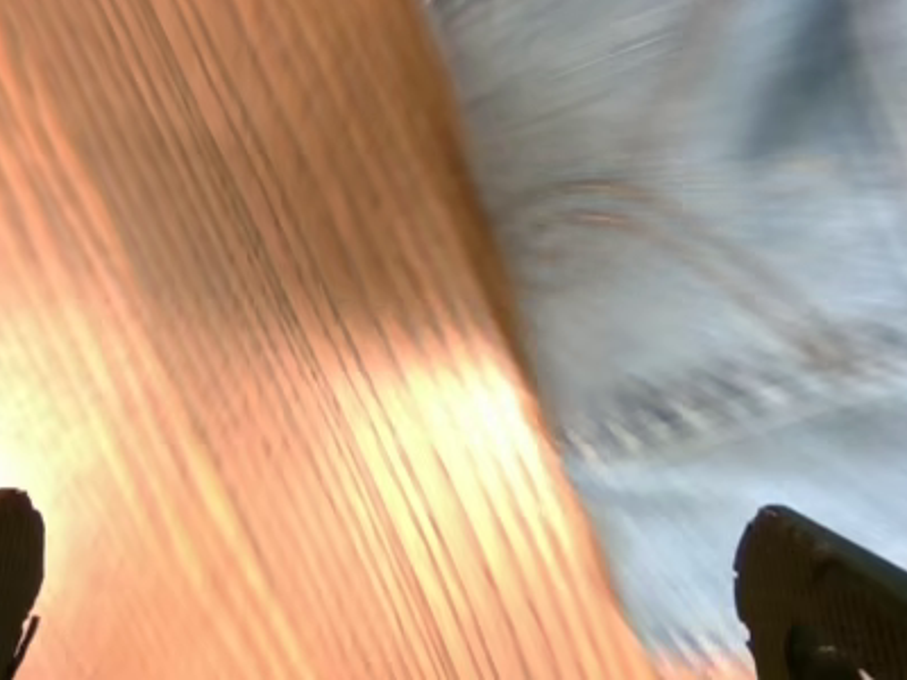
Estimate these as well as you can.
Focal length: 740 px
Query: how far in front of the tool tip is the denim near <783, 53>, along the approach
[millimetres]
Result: Around 141 mm forward.
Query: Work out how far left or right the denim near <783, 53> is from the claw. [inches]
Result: Just about 4.3 in to the right.
